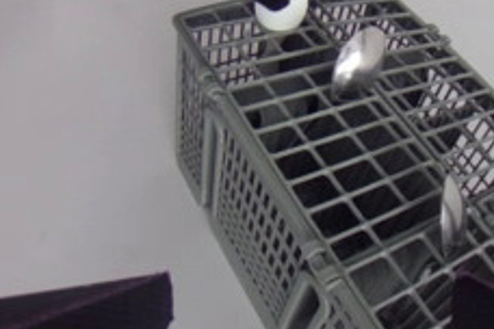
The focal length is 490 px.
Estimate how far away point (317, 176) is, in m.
0.198
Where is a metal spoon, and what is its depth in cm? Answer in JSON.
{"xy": [365, 50], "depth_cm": 21.2}
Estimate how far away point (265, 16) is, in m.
0.246
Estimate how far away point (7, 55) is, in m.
0.363
